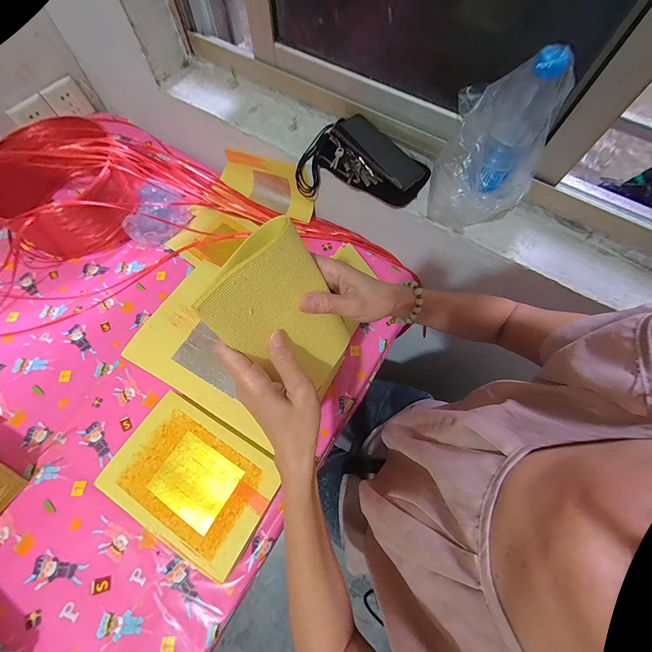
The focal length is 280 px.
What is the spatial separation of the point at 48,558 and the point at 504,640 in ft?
1.920

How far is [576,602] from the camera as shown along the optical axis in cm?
14.5

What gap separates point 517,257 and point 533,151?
0.498 feet

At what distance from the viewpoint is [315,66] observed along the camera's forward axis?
50.4 centimetres

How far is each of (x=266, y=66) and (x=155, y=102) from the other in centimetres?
31.6

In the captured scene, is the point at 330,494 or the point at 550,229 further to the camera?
the point at 330,494

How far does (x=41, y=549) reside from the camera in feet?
1.374

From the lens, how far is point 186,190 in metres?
0.620

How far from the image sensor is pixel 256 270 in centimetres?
22.4

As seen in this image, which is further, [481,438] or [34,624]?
[34,624]

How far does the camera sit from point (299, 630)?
26.2cm

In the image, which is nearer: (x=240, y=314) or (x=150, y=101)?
(x=240, y=314)

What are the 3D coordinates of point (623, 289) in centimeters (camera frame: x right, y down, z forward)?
(46.8, -5.7, 44.7)

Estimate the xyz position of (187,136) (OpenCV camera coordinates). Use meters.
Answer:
(-0.341, -0.466, 0.698)

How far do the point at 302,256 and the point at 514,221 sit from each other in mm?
437

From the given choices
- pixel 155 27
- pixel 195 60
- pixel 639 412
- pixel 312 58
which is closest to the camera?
pixel 639 412

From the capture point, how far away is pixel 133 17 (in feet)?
1.754

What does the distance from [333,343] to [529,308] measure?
27.9 cm

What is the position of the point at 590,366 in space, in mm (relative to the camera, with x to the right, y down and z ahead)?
(209, 32, 224)

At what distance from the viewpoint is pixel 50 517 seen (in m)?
0.435

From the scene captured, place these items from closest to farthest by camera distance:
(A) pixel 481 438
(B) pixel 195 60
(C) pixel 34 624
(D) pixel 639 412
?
(D) pixel 639 412 < (A) pixel 481 438 < (C) pixel 34 624 < (B) pixel 195 60

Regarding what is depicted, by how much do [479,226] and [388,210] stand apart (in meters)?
0.159

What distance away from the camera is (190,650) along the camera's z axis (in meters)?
0.381
